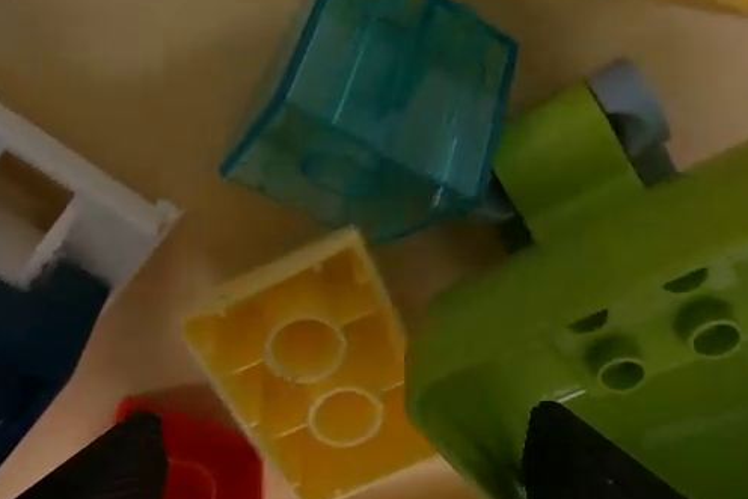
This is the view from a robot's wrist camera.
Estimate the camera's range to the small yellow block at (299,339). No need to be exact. ~10 centimeters
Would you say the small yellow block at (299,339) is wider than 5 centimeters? no
